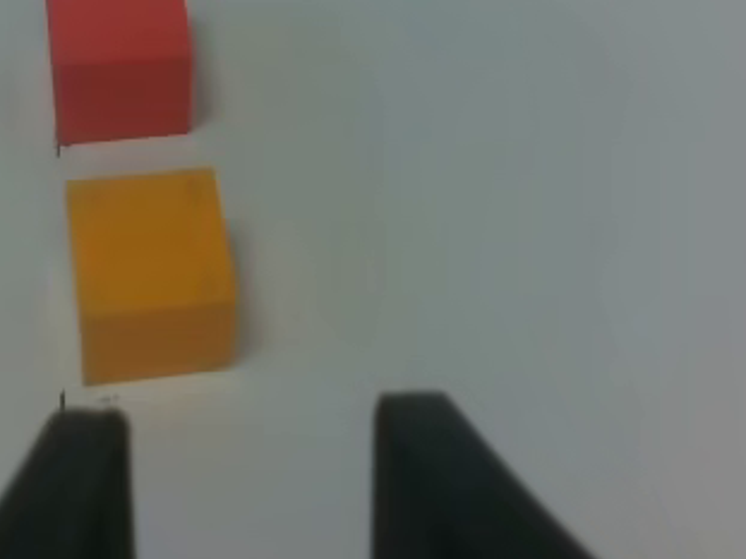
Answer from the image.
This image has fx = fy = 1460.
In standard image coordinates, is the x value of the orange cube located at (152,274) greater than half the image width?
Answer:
No
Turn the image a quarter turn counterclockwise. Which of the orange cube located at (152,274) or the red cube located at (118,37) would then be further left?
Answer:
The red cube
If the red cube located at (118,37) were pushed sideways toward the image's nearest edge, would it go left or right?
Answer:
Left
